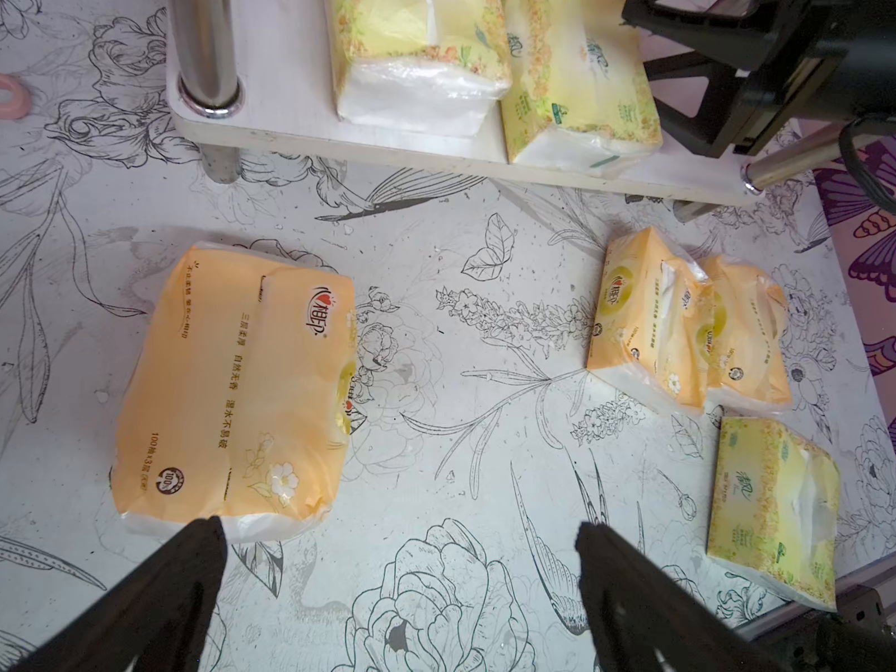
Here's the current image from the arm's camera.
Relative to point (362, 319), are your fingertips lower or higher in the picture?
Lower.
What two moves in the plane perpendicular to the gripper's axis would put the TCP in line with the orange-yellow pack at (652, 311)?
0.210 metres right, then 0.042 metres down.
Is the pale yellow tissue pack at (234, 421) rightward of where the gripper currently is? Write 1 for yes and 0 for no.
0
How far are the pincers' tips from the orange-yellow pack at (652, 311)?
Roughly 0.310 metres.
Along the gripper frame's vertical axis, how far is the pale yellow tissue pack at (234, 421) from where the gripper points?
0.031 metres down.
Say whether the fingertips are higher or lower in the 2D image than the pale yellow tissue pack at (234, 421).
Lower.
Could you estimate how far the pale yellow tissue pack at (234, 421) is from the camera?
Roughly 0.182 metres.
